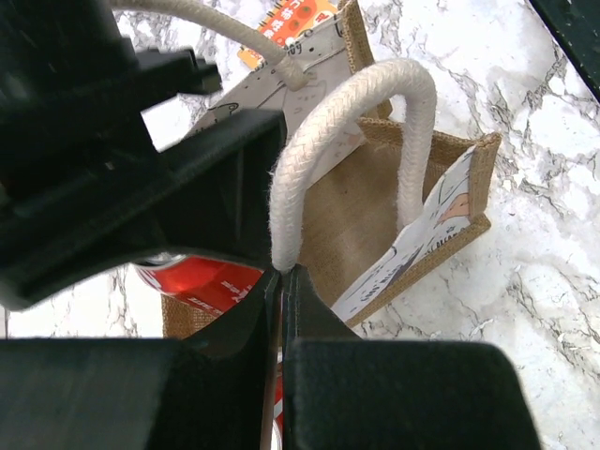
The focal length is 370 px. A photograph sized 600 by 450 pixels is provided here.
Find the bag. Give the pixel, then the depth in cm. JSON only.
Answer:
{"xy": [375, 206], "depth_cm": 32.9}

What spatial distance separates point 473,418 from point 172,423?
2.7 centimetres

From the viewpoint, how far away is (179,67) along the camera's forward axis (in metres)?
0.12

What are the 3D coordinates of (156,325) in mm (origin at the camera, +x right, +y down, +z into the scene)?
(-161, 104, 399)

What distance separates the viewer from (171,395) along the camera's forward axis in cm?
3.4

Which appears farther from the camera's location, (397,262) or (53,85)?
(397,262)

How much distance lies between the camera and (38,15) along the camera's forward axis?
3.61 inches

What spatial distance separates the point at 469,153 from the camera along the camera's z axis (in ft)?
0.53

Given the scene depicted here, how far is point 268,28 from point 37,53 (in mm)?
364

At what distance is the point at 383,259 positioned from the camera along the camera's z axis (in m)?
0.18

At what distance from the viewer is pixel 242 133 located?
12.0 cm

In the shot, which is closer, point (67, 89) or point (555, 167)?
point (67, 89)

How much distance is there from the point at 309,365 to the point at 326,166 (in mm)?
320

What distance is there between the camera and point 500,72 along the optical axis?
31.4cm

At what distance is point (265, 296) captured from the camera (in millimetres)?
108

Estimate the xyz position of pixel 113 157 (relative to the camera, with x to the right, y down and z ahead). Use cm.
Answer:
(-5.1, -1.9, 9.9)

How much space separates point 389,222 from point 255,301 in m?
0.24

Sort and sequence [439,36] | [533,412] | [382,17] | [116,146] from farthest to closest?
[382,17], [439,36], [533,412], [116,146]
